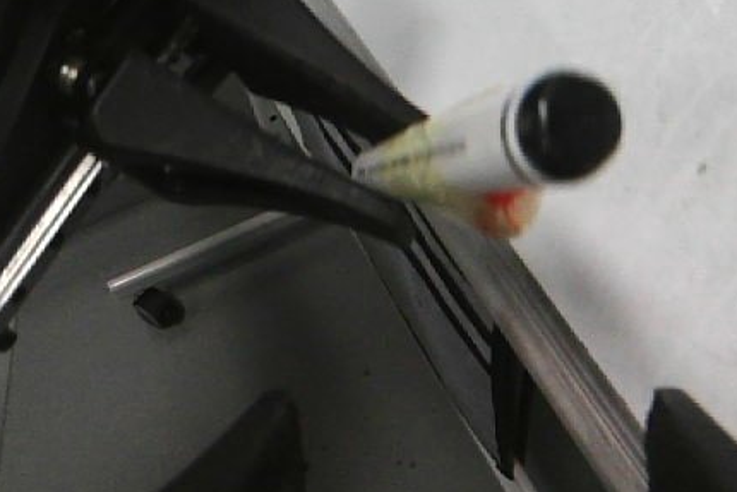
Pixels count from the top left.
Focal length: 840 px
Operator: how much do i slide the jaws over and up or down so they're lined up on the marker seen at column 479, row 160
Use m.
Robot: Left by 0.000 m / up by 0.035 m
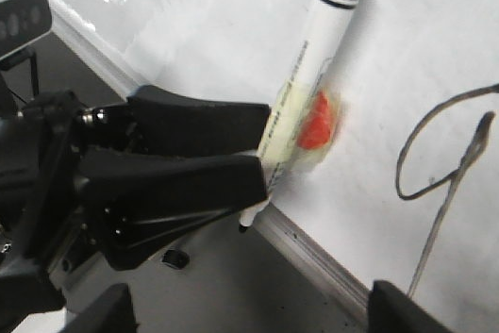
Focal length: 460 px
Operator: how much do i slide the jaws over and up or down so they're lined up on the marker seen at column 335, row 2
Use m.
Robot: Right by 0.031 m / up by 0.075 m
